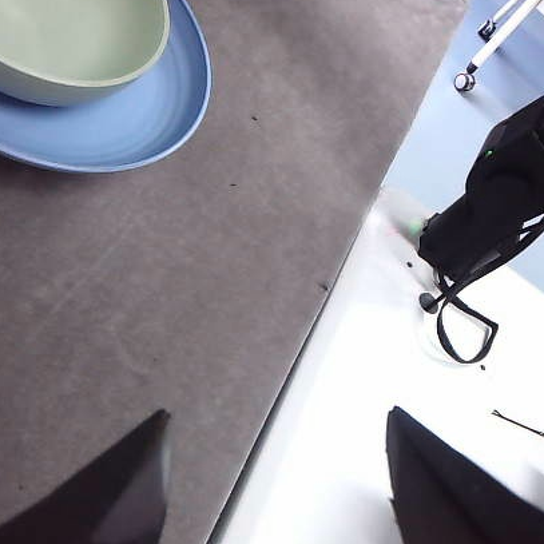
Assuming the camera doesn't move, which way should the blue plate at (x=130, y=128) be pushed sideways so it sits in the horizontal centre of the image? Right.
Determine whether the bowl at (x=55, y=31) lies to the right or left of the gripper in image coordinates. Left.
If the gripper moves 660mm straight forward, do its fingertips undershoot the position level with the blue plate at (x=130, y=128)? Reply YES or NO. NO.
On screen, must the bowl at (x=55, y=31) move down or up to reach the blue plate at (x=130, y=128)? Down.
